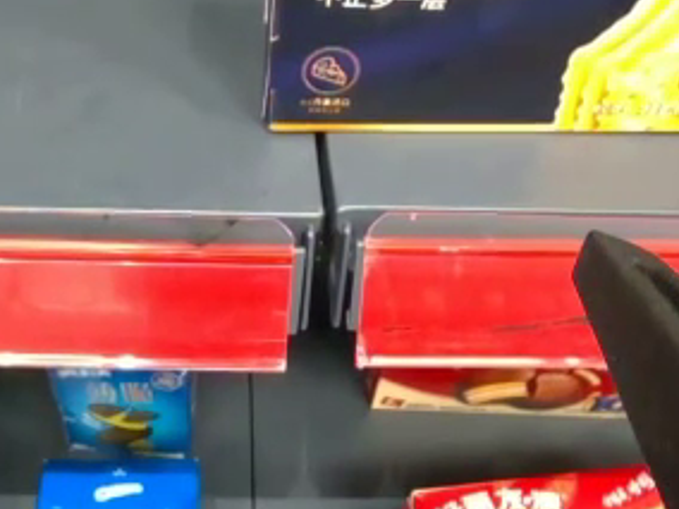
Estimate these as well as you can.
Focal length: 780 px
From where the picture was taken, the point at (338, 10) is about 21.6 centimetres away.
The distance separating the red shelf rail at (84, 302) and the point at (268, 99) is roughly 8.2 centimetres.
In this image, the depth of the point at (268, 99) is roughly 23.6 centimetres.
